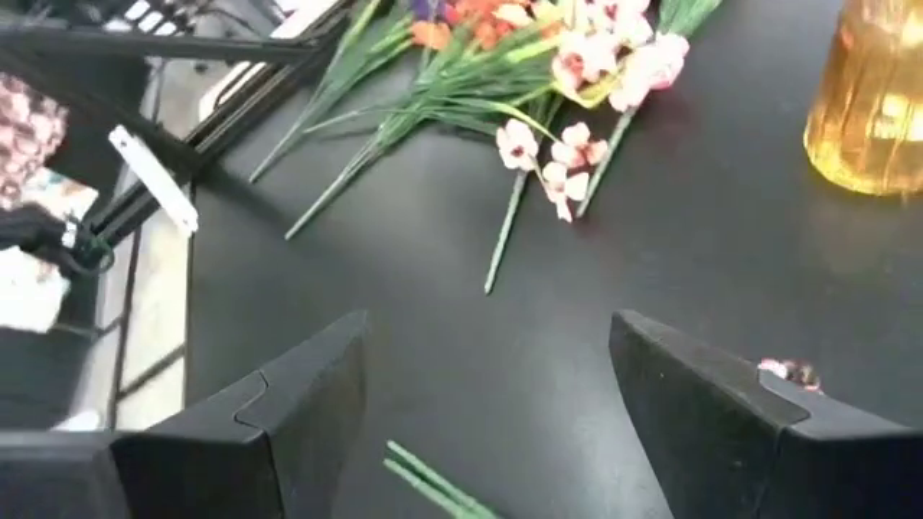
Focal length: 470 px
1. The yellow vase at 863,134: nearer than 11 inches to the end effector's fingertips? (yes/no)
yes
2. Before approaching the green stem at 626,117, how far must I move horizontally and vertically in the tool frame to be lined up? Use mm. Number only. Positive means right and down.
[101, -33]
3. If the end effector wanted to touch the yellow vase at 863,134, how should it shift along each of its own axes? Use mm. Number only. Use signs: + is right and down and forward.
[165, -34, 111]
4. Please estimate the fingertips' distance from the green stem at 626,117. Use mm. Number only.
251
